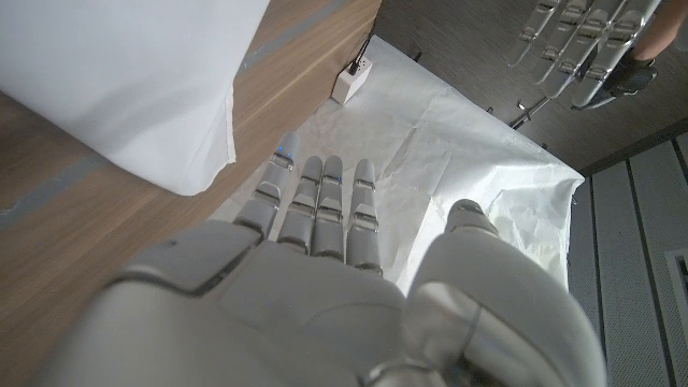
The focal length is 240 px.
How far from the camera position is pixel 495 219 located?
2.128 ft

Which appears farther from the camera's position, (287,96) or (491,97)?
(491,97)

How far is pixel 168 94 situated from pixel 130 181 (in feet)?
0.357

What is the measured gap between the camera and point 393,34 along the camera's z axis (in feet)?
5.622

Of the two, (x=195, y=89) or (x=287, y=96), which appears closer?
(x=195, y=89)

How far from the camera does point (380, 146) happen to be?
2.043 feet

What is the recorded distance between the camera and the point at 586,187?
5.215ft

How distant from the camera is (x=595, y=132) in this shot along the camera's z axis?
1.538 meters

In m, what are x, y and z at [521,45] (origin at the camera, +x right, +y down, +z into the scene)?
(0.186, -0.155, 0.256)

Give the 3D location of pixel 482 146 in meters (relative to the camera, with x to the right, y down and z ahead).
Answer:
(0.404, -0.154, 0.722)

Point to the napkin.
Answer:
[141, 86]

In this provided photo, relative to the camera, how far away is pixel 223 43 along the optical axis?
0.791ft

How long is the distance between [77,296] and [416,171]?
23.60 inches

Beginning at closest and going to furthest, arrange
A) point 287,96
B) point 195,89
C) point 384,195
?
point 195,89, point 287,96, point 384,195

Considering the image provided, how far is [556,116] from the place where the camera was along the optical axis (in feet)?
5.156

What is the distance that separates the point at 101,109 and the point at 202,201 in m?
0.254

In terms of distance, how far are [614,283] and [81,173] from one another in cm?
184.6

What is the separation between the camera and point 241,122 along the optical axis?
1.231 ft
